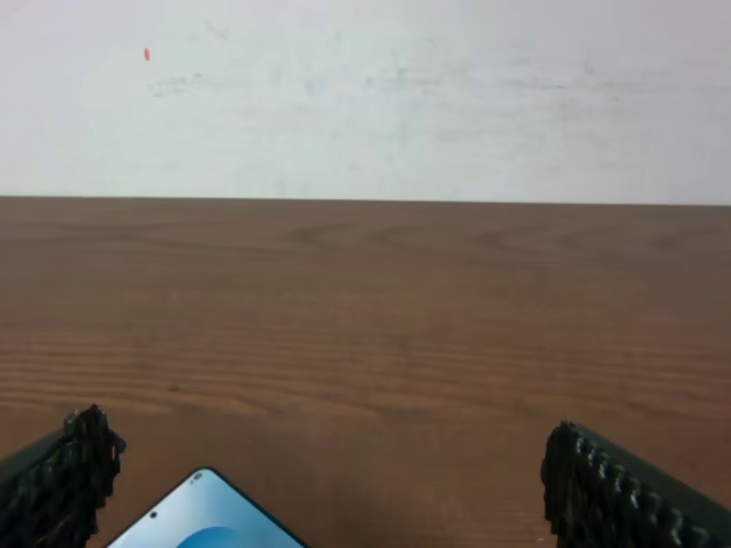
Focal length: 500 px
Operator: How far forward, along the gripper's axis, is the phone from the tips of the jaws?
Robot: About 99 millimeters along the axis.
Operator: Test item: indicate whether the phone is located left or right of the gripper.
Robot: My answer: left.
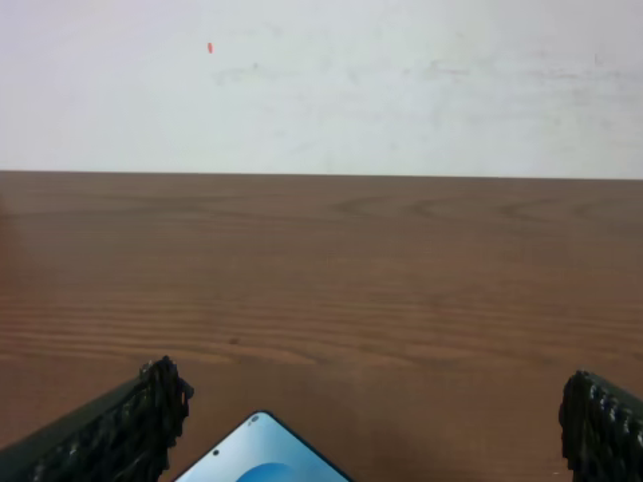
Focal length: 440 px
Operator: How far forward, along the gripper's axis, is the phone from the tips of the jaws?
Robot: About 99 millimeters along the axis.
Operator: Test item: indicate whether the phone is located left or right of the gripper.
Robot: My answer: left.
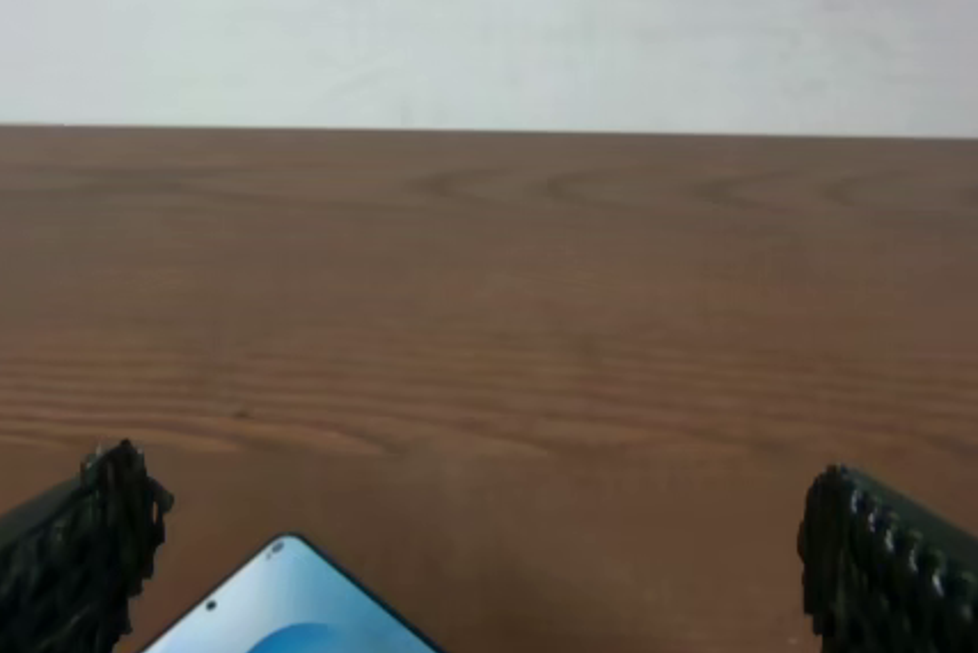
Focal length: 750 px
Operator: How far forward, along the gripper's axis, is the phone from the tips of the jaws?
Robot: About 99 millimeters along the axis.
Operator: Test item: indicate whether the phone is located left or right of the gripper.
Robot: My answer: left.
